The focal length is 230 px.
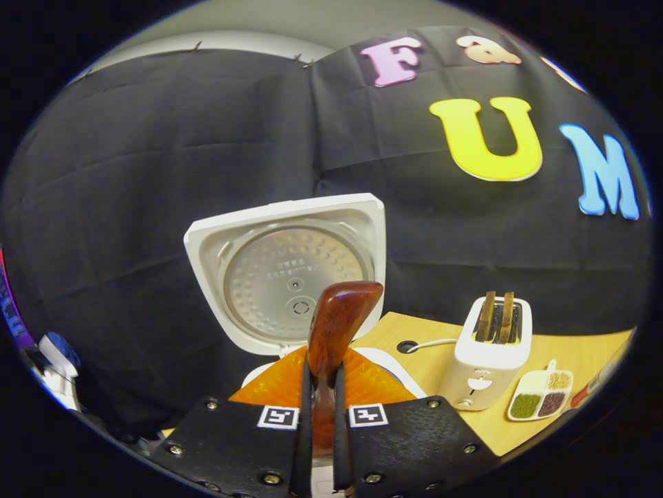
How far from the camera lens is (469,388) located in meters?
0.210

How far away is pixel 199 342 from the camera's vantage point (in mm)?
766

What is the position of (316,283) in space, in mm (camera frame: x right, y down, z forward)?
(-18, 47, 266)

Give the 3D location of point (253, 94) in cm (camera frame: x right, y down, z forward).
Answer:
(-34.8, -81.3, 74.2)

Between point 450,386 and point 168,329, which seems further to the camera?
point 168,329

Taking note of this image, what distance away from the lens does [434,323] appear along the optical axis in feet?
1.843

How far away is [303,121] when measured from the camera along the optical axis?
865 millimetres

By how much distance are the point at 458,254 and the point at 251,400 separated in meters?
0.708

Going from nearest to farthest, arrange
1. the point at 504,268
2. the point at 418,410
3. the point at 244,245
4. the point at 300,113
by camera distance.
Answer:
the point at 418,410
the point at 244,245
the point at 504,268
the point at 300,113

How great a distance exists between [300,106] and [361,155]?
1.492 feet

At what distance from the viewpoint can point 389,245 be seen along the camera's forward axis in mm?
777

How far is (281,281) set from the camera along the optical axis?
0.254m

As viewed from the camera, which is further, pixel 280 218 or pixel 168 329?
pixel 168 329

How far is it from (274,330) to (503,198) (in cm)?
65.3

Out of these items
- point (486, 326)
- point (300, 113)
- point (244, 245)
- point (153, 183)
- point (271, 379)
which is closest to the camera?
point (271, 379)

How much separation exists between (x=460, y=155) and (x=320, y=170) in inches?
22.57

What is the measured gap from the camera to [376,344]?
509 mm

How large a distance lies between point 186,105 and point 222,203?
0.552 meters

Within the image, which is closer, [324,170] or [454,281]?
[454,281]

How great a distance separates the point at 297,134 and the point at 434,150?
0.608 m

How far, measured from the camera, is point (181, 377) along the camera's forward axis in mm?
646

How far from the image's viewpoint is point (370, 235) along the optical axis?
25.8 centimetres

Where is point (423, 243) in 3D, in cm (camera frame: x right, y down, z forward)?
(30.7, -2.3, 69.9)
